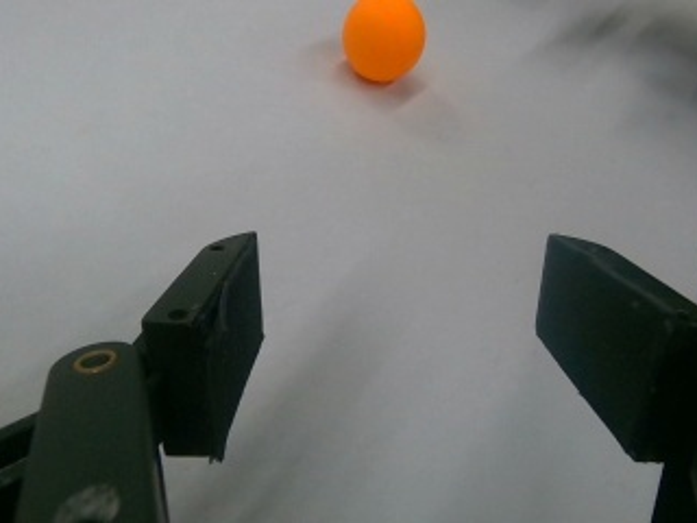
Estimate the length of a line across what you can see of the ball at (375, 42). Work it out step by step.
True size ≈ 3.9 cm
Edge pixels: (343, 42), (425, 42)
Apparent size = 425 - 343 = 82 px
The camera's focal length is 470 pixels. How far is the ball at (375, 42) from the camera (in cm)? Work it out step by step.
Depth = focal length · true size / apparent size = 470 · 3.9 / 82 = 22.4 cm
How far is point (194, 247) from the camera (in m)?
0.163
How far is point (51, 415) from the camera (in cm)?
5.7
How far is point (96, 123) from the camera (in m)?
0.187
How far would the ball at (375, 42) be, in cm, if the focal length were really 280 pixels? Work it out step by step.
Depth = focal length · true size / apparent size = 280 · 3.9 / 82 = 13.3 cm
